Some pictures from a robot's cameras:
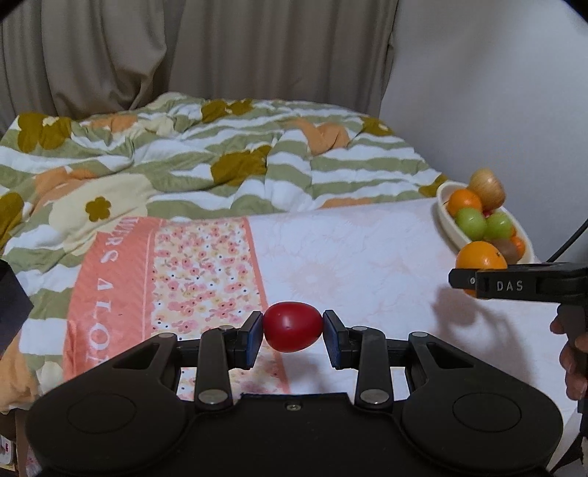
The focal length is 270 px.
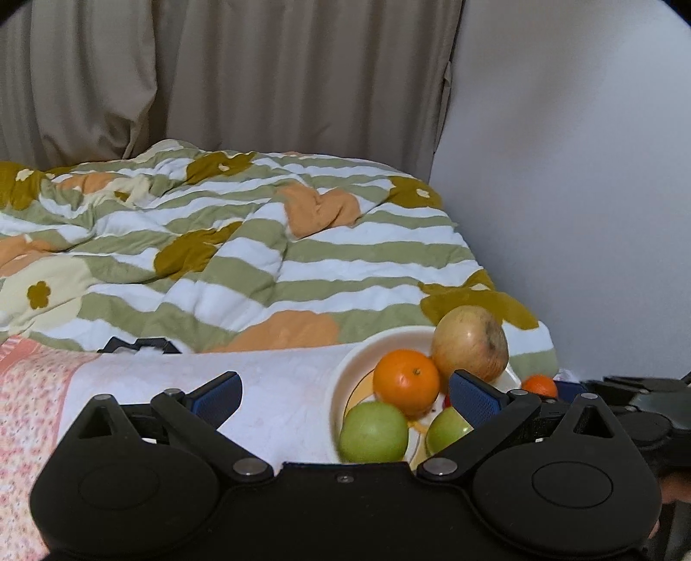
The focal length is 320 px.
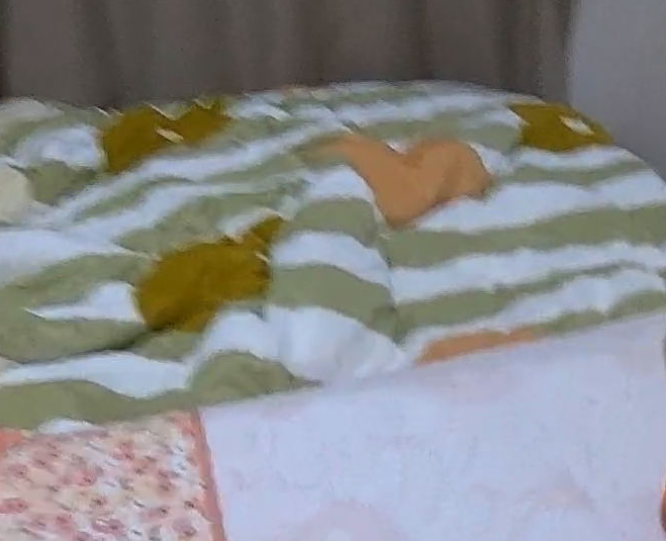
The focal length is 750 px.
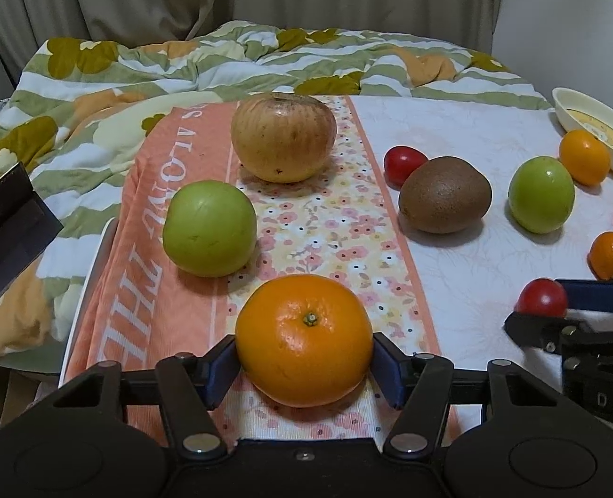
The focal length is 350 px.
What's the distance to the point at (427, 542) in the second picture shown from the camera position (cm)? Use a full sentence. The distance between the lens and the point at (427, 542) in the second picture shown is 4.1 cm.
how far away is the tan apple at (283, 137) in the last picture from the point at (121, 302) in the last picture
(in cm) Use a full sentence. A straight line from the point at (121, 302) in the last picture to the tan apple at (283, 137) in the last picture would be 13.3 cm long.
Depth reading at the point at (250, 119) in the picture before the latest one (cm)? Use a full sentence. Along the camera's viewing axis, the point at (250, 119) in the picture before the latest one is 118.4 cm out.
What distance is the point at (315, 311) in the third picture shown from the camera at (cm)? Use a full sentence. The estimated depth of the point at (315, 311) in the third picture shown from the camera is 69.0 cm.
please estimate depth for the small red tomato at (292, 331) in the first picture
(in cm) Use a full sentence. The small red tomato at (292, 331) in the first picture is at a depth of 13.9 cm.
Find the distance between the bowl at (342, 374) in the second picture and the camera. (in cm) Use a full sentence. Seen from the camera, the bowl at (342, 374) in the second picture lies at a depth of 26.1 cm.
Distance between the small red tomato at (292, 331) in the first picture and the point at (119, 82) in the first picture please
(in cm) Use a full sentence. From the small red tomato at (292, 331) in the first picture to the point at (119, 82) in the first picture it is 130.3 cm.
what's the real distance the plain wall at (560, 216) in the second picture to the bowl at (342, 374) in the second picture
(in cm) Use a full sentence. Taking depth into account, the plain wall at (560, 216) in the second picture and the bowl at (342, 374) in the second picture are 72.0 cm apart.
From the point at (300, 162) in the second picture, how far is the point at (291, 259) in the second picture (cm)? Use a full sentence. Measured point to point, the point at (300, 162) in the second picture and the point at (291, 259) in the second picture are 51.5 cm apart.
